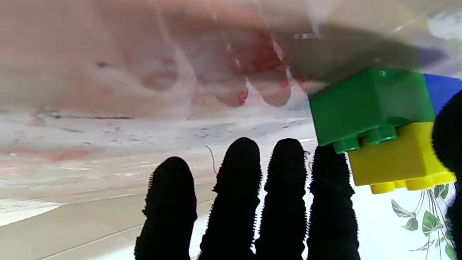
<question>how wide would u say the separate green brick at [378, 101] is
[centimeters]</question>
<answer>The separate green brick at [378, 101]: about 2.2cm.</answer>
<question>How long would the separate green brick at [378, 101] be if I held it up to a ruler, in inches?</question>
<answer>Somewhere around 1.6in.</answer>
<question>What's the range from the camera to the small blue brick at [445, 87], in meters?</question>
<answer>That's 0.098m.</answer>
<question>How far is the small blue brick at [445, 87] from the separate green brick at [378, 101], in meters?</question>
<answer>Just about 0.040m.</answer>
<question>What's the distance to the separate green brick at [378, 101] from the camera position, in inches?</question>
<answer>Roughly 3.1in from the viewpoint.</answer>
